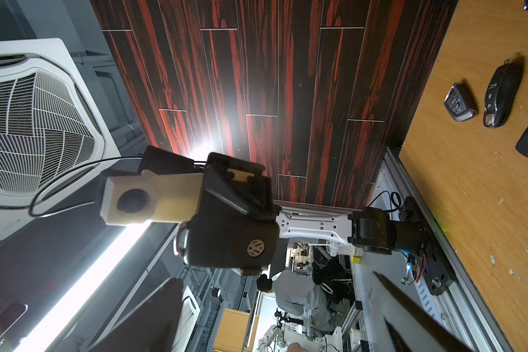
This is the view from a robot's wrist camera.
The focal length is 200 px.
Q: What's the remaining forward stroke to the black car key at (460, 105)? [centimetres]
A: It's 29.5 centimetres.
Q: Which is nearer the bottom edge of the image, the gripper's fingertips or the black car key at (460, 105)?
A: The gripper's fingertips are closer to the bottom edge than the black car key at (460, 105).
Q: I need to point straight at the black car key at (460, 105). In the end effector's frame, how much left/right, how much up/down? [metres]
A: You'd move 0.324 metres to the right and 0.035 metres up.
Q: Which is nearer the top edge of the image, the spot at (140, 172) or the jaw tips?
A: The spot at (140, 172) is nearer the top of the image than the jaw tips.
